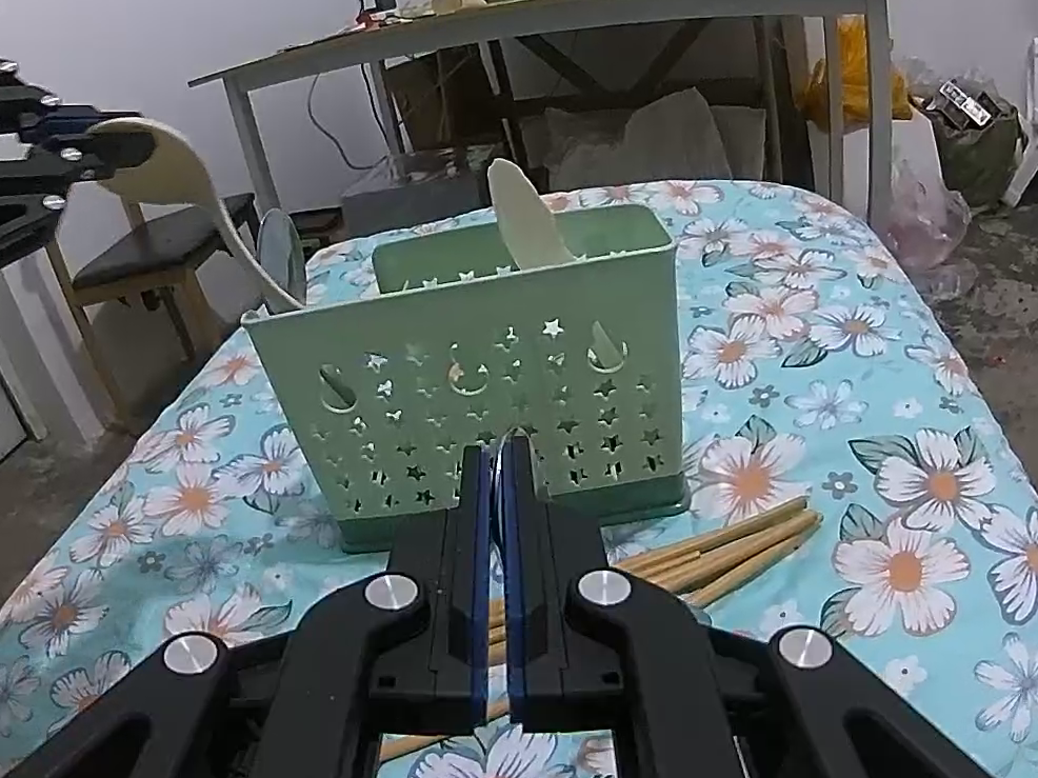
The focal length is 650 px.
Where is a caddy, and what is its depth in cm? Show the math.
Location: (465, 391)
Edges: (265, 374), (678, 328)
Span in pixels = sqrt((678 - 265)^2 + (374 - 328)^2) = 416 px
Actual span: about 17.9 cm
Distance = focal length * actual span / span in pixels = 650 * 17.9 / 416 = 28.0 cm
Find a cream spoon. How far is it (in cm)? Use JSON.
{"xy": [197, 183], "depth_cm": 25.5}
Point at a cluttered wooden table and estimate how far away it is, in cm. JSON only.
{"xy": [601, 15], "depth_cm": 83.0}
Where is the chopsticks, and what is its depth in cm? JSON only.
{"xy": [727, 546], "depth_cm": 27.0}
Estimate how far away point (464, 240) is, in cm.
31.2
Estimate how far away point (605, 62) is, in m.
1.789
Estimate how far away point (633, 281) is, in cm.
24.9
